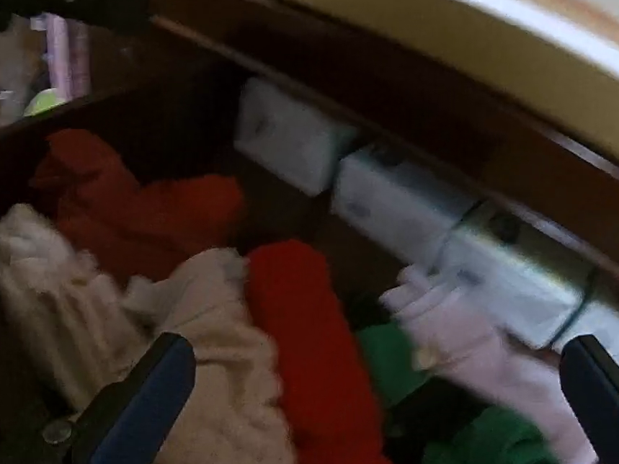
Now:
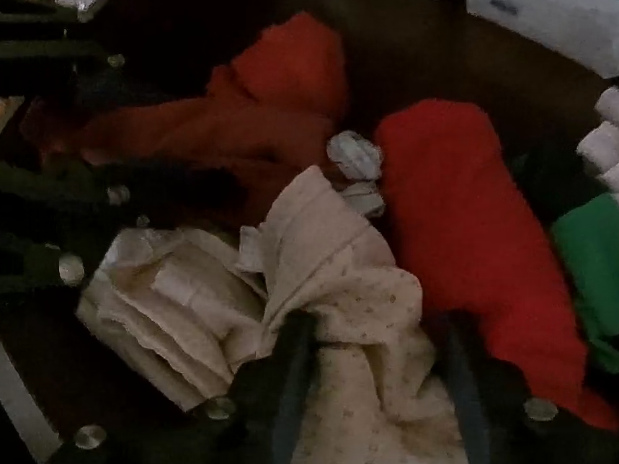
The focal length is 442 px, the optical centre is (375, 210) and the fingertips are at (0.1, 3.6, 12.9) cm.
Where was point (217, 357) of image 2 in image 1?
[110, 359]
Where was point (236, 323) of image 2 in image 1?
[132, 338]
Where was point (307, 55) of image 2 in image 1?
[219, 196]
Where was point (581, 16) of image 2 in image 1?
[411, 224]
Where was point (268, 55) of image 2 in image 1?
[194, 187]
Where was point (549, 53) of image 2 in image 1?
[381, 250]
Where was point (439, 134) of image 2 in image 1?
[293, 262]
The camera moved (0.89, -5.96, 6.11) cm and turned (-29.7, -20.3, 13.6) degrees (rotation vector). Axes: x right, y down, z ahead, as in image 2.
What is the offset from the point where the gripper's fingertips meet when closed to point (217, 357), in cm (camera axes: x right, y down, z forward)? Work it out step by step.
Match in image 1: (110, 359)
Lens distortion: too large to triangulate
Depth by eye ≈ 13.0 cm
Right of the camera ≈ -5.1 cm
Down from the camera ≈ 4.7 cm
Offset = (right, down, depth) - fingertips = (-5.1, 4.7, 13.0) - (0.1, 3.6, 12.9) = (-5.2, 1.1, 0.1) cm
Between the fingers? no
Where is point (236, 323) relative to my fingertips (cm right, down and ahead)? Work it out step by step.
Match in image 1: (132, 338)
Lens distortion: too large to triangulate
Depth by eye ≈ 13.4 cm
Right of the camera ≈ -4.5 cm
Down from the camera ≈ 3.6 cm
Offset = (right, down, depth) - fingertips = (-4.5, 3.6, 13.4) - (0.1, 3.6, 12.9) = (-4.6, 0.0, 0.5) cm
Between the fingers? maybe
